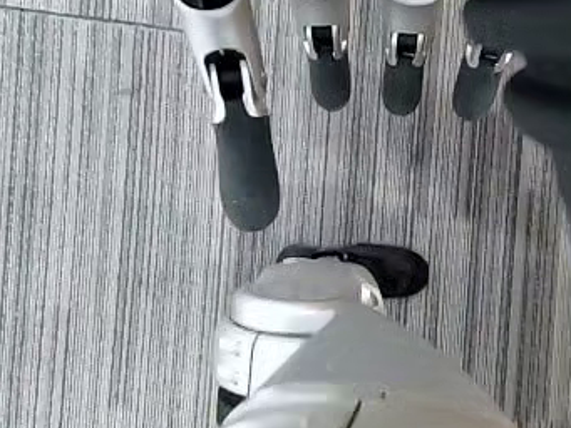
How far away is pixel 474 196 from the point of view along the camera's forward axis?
63.2 centimetres

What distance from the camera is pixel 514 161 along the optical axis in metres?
0.63

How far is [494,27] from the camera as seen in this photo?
0.192ft

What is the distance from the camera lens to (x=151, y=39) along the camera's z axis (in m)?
0.63

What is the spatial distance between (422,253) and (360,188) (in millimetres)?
112

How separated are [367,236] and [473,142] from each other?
178 millimetres

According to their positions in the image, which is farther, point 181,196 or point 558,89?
point 181,196

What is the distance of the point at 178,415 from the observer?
62.7 cm

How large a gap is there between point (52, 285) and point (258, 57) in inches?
22.41

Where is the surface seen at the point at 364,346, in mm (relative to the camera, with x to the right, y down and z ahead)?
(34, 57, 221)

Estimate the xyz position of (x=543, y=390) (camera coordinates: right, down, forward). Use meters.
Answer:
(0.331, 0.228, 0.630)

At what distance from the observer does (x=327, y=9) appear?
0.548 ft

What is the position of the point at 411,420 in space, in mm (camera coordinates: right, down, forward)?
(36, 59, 144)

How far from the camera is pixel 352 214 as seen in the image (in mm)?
629

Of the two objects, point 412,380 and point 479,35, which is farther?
point 412,380

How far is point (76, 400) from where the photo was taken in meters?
0.63

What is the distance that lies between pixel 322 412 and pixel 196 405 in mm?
511

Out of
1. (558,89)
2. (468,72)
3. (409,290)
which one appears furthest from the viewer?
(409,290)

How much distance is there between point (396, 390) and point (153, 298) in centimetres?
50.2

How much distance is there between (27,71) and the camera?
0.63 meters

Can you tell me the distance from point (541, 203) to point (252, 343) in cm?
46.4

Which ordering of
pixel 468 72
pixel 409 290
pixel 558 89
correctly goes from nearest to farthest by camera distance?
pixel 558 89 → pixel 468 72 → pixel 409 290
